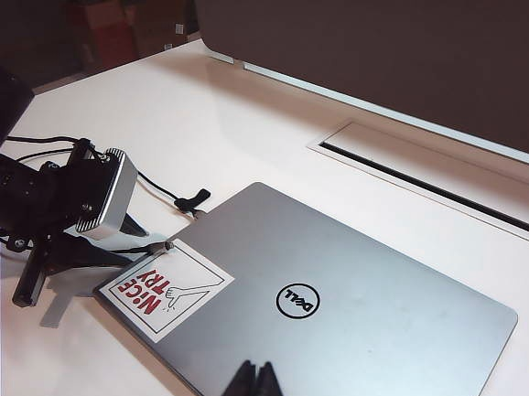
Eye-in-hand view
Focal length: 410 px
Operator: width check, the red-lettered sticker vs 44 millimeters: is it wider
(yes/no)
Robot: yes
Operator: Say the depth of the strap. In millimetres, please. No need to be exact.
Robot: around 510 millimeters
